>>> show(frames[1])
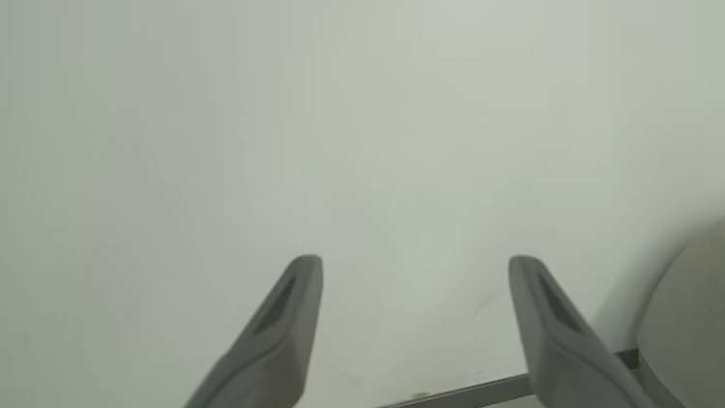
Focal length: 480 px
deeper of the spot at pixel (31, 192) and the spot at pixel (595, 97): the spot at pixel (595, 97)
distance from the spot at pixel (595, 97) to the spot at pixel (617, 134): 59 mm
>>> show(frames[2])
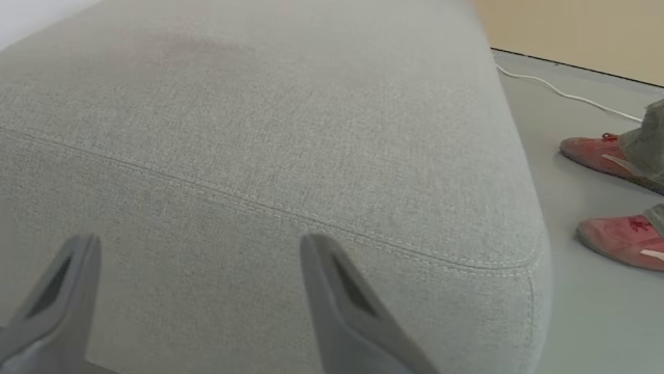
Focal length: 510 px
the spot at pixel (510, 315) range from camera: 387 mm
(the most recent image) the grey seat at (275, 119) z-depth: 412 mm
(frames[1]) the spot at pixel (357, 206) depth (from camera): 469 mm
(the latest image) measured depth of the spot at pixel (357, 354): 78 mm
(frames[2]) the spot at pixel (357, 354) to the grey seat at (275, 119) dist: 347 mm
